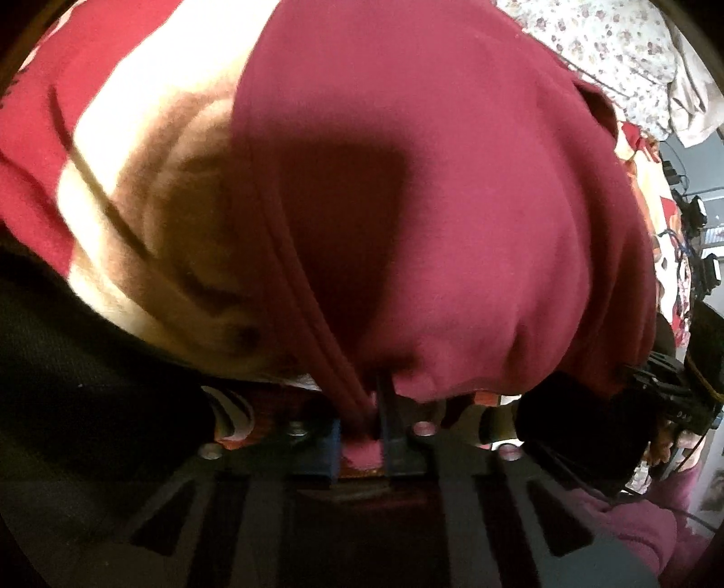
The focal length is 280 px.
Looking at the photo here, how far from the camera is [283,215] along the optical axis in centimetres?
7.2

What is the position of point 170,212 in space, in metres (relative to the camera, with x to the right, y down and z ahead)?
(-0.056, -0.027, 0.065)

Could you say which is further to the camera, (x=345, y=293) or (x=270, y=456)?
(x=345, y=293)

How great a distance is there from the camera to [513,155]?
87mm

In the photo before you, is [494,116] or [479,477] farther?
[494,116]

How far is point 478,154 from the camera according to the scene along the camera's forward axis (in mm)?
82

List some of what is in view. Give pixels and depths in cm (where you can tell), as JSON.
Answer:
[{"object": "maroon garment", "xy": [453, 204], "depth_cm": 8.5}, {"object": "floral sheet", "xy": [611, 54]}]

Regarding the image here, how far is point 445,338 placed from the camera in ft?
0.359

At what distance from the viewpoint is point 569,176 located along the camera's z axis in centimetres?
10.3

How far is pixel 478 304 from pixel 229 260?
9.1cm

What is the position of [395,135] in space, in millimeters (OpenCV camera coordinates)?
(10, -51, 73)

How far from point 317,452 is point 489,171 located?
0.362 ft

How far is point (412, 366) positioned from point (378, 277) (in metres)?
0.047

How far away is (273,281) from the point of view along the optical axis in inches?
2.96

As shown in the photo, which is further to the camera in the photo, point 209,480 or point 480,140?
point 480,140

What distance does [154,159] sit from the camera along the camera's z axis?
0.056m

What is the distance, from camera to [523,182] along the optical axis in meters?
0.092

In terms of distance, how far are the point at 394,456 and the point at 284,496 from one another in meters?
0.033
